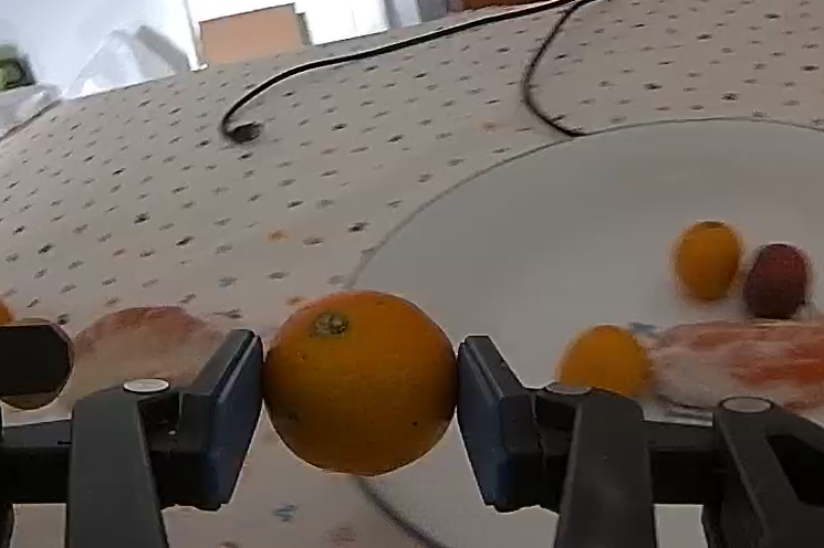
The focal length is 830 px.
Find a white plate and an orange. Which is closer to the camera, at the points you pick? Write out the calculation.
White plate: pixel (563, 198), depth ≈ 29.9 cm
Orange: pixel (361, 397), depth ≈ 11.9 cm
Compare the depths: 11.9 < 29.9
Answer: orange
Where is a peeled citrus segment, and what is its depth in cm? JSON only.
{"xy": [762, 358], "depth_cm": 20.1}
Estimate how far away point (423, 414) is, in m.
0.120
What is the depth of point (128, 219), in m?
0.437
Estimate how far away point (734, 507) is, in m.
0.073
